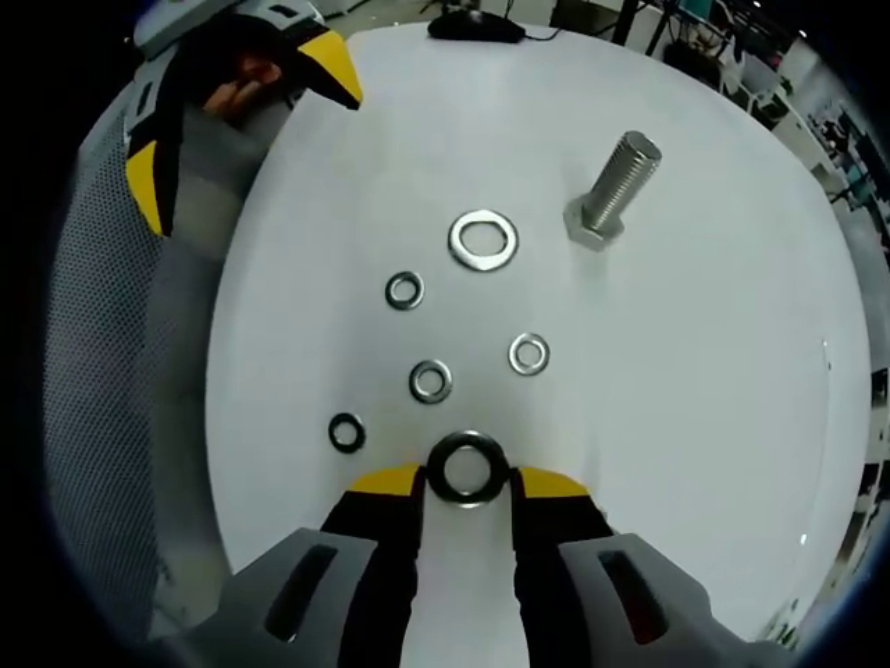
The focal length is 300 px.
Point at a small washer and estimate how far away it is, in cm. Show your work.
Location: (526, 340)
Edges: (514, 340), (543, 369)
Span in the image = sqrt((543 - 514)**2 + (369 - 340)**2) = 41 px
True span ~ 1.8 cm
Depth = focal length * true span / span in the image = 300 * 1.8 / 41 = 13.2 cm
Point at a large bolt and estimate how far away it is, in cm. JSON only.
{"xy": [591, 216], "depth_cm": 12.3}
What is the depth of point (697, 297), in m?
0.133
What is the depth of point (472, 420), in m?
0.125
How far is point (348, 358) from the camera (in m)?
0.132
